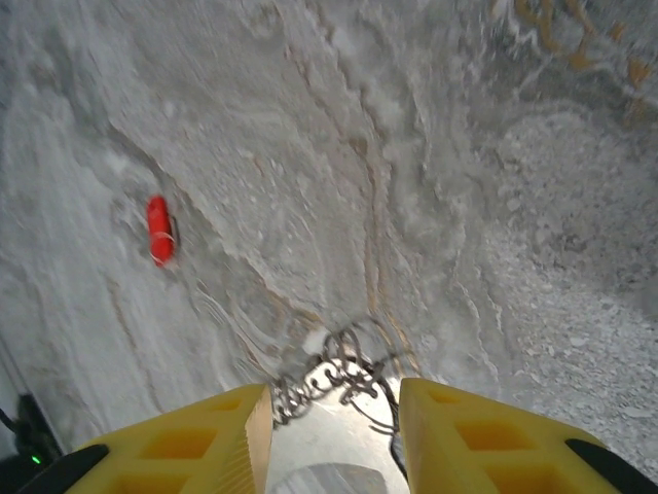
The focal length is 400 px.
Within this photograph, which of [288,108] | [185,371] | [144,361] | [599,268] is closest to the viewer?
[599,268]

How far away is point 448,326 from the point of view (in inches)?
5.72

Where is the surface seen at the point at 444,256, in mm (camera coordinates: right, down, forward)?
(41, 3, 145)

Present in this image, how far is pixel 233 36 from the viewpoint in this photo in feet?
0.690

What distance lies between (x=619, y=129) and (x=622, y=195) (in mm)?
18

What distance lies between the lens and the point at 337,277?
17.6cm

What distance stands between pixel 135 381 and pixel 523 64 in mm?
317

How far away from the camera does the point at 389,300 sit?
0.160m

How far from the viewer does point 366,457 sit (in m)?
0.171

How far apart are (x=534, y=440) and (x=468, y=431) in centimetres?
1.1

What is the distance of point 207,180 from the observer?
0.231 m

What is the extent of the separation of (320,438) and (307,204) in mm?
110

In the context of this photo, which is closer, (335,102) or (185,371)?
(335,102)

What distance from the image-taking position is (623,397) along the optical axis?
0.373ft

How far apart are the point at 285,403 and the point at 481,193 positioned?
0.138 metres

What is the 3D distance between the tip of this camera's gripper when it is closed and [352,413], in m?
0.090

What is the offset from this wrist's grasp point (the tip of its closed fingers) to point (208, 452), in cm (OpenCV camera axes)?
(-2.0, -0.3, -3.1)

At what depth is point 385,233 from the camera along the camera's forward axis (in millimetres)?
160

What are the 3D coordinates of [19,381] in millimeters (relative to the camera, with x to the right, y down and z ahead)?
(-393, 169, 502)

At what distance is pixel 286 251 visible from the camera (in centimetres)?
19.4

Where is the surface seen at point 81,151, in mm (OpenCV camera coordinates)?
(-213, -82, 341)

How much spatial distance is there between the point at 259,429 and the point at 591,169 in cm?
11.4

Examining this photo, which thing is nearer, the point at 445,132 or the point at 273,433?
the point at 445,132

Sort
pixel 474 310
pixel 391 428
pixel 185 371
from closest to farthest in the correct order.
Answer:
pixel 474 310 → pixel 391 428 → pixel 185 371

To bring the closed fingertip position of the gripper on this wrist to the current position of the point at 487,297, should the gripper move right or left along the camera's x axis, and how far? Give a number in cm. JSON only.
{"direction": "right", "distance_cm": 5.2}

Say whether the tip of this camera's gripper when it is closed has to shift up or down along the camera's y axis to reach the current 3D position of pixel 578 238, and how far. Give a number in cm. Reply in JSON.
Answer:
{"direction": "up", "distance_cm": 3.8}

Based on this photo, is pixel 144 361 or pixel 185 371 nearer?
pixel 185 371
